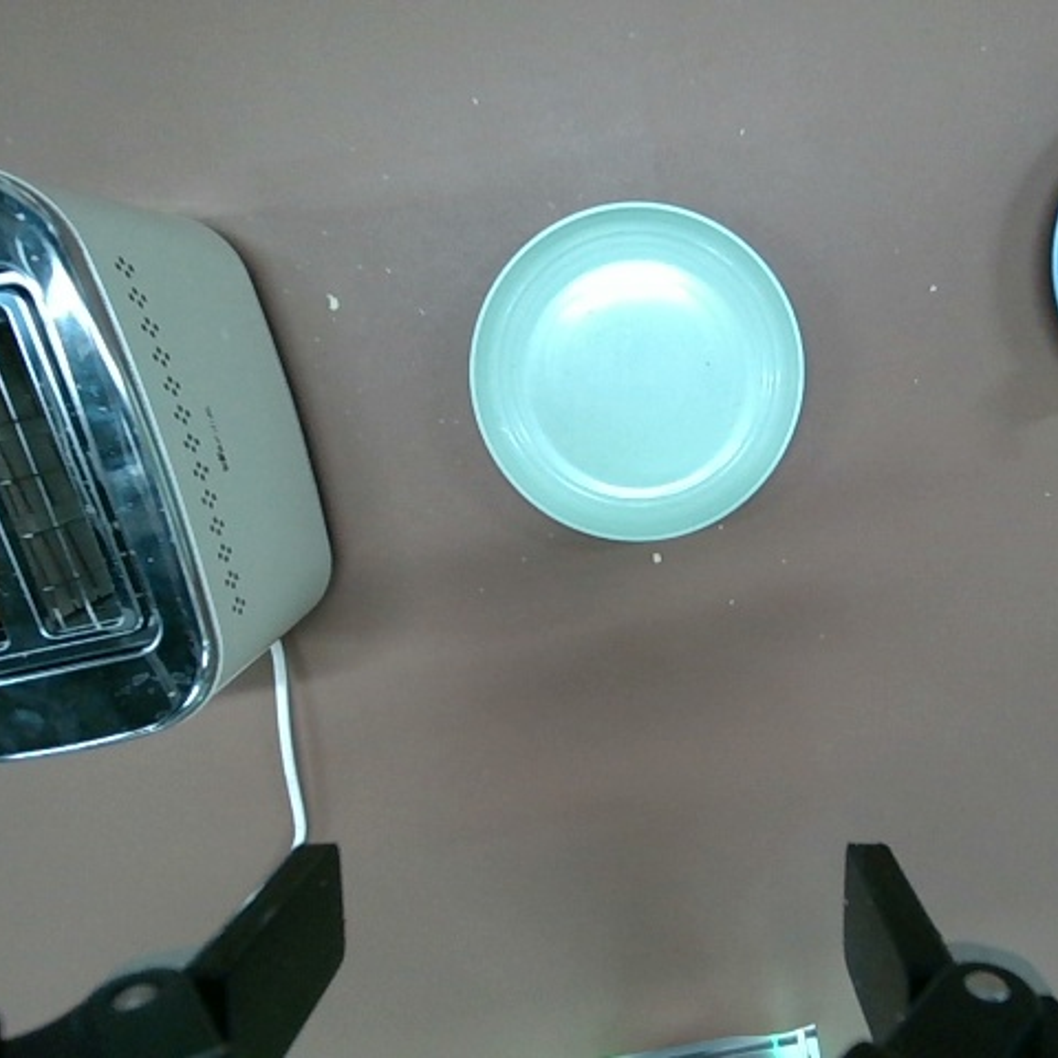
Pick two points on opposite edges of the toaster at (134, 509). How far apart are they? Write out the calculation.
Real span ~ 24.5 cm
Edge pixels: (134, 208), (134, 735)
Span in pixels = 735 - 208 = 527 px
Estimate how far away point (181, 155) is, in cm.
49.2
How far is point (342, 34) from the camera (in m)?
0.479
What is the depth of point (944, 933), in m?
0.635
